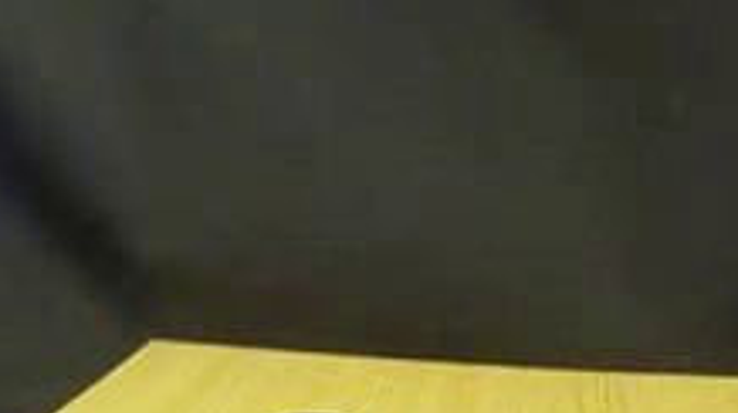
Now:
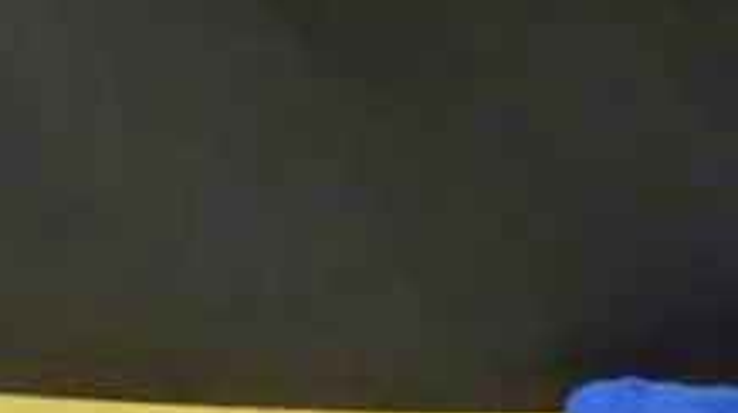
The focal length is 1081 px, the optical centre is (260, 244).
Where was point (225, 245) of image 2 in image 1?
[438, 199]
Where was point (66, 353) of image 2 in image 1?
[265, 302]
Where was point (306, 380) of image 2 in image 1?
[508, 337]
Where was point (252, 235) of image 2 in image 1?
[466, 190]
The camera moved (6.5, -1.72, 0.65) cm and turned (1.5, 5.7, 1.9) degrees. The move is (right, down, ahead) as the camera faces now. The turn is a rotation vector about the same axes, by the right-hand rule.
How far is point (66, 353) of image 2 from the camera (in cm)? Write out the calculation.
In image 1: (265, 302)
Lens distortion: too large to triangulate
Depth ~ 70.4 cm
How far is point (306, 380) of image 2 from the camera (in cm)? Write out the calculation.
In image 1: (508, 337)
Lens distortion: too large to triangulate
Depth ~ 68.9 cm
